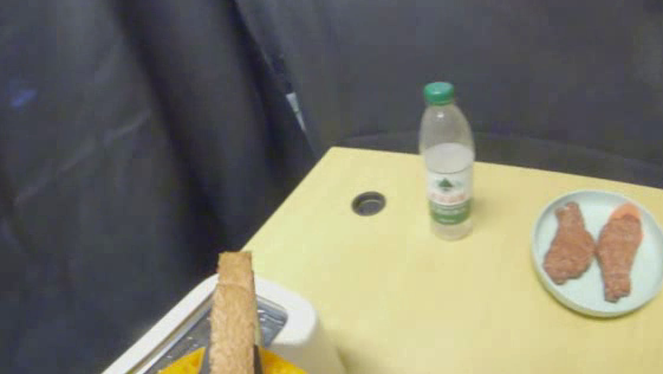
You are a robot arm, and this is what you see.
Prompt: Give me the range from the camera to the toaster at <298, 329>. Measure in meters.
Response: Looks like 0.253 m.

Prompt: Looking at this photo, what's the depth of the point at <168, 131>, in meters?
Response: The depth is 0.634 m.

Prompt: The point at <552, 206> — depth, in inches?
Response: Its depth is about 18.3 in.

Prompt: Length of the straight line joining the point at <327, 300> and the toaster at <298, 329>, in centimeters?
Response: I get 21.6 cm.

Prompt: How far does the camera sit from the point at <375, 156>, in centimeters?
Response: Around 72.5 cm.

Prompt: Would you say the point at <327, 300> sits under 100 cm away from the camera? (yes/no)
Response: Yes

